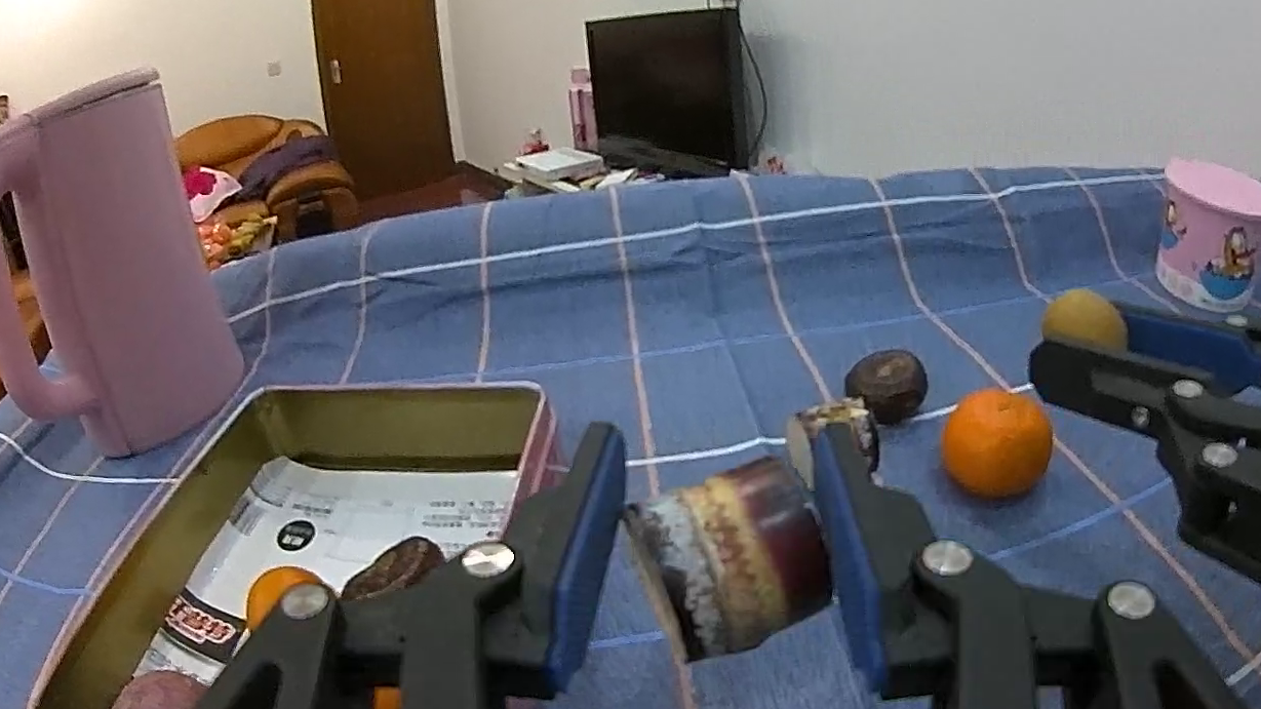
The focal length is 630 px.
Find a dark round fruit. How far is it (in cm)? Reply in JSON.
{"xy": [888, 386], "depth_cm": 27.3}
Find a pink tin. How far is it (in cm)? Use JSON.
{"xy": [532, 401], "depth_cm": 23.2}
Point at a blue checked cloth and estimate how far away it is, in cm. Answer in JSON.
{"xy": [695, 301], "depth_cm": 38.0}
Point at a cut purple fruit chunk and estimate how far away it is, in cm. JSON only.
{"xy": [736, 557], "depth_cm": 9.6}
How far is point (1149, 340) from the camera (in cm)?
14.6
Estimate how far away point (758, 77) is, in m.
1.70
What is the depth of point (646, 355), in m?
0.34
